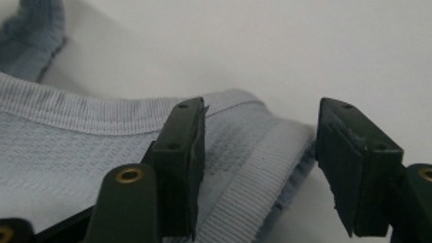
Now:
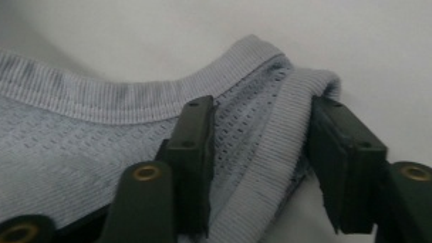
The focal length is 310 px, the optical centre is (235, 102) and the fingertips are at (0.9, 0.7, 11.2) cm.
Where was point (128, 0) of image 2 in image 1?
[150, 74]
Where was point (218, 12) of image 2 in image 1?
[221, 79]
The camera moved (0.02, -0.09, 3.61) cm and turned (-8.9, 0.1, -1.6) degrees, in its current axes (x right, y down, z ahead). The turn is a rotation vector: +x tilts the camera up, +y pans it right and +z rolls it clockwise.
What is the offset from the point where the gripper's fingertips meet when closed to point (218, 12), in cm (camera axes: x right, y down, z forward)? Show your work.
Same point in image 1: (221, 79)
Lens distortion: small, but the point shifts too little to triangulate reliably
Depth by eye ≈ 13.6 cm
Right of the camera = (x - centre x) × depth / focal length = (218 - 235) × 13.6 / 310 = -0.7 cm
Down from the camera = (y - centre y) × depth / focal length = (12 - 102) × 13.6 / 310 = -3.9 cm
From the fingertips = (right, down, depth) - fingertips = (-0.7, -3.9, 13.6) - (0.9, 0.7, 11.2) = (-1.6, -4.6, 2.4) cm
Between the fingers? no
